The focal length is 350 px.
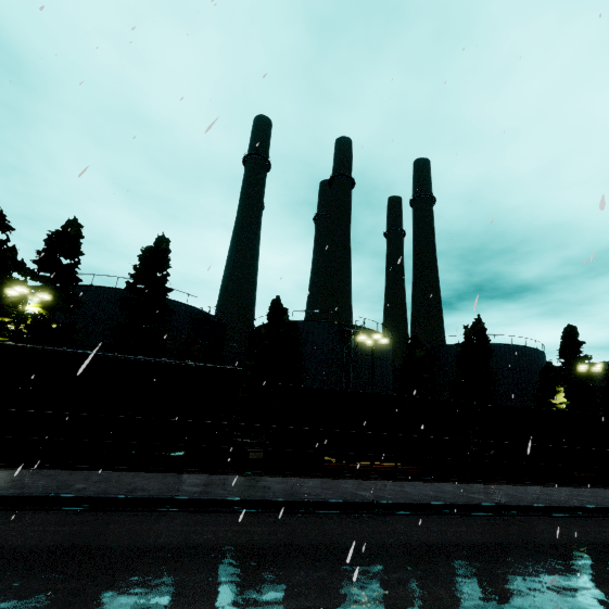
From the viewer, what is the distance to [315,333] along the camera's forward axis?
1450 inches

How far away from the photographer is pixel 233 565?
5.72 meters

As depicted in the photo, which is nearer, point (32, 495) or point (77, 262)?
point (32, 495)

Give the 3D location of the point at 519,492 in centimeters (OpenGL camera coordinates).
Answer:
(969, -849, -1464)

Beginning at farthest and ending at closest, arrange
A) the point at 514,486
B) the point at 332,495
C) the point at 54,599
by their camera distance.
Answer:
the point at 514,486 > the point at 332,495 > the point at 54,599

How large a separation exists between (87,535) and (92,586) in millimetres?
2613

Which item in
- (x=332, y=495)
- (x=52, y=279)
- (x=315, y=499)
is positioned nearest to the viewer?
(x=315, y=499)

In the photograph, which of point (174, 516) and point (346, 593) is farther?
point (174, 516)

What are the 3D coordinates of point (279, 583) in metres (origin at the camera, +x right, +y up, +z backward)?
(-0.36, -4.27, -5.09)

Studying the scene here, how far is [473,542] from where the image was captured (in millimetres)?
7690

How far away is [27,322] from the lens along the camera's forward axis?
2477 centimetres

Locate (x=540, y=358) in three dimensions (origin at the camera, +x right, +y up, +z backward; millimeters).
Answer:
(29457, -6970, -41399)

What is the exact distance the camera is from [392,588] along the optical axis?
16.6 feet

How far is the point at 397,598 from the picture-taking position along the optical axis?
15.6 feet

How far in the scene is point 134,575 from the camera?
5148 millimetres

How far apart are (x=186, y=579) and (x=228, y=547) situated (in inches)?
62.8

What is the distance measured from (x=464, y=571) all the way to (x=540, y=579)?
1.30m

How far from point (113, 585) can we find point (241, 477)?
10.2 metres

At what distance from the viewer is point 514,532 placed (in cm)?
875

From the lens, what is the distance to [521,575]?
5.79 m

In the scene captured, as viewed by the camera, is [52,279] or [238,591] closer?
[238,591]

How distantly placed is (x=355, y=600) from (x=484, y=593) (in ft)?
7.07

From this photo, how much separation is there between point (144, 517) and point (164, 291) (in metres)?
22.7
